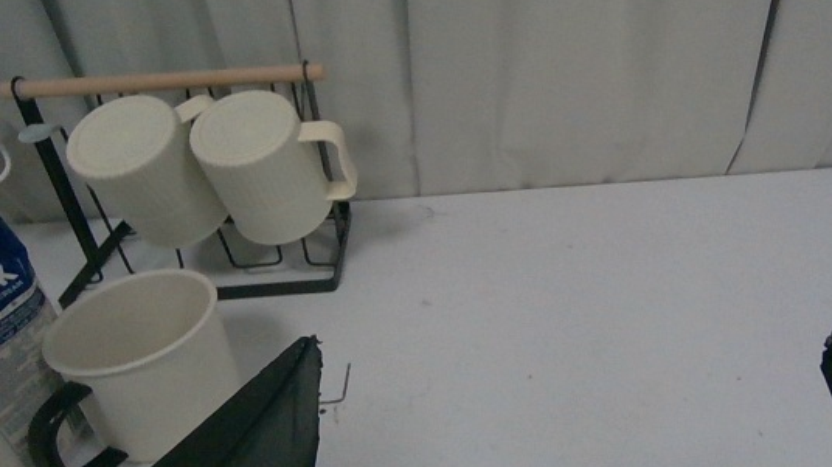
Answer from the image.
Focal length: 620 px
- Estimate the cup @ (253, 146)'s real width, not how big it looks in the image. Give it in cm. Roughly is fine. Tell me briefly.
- Something like 10 centimetres.
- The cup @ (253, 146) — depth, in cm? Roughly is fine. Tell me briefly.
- Maybe 43 centimetres.
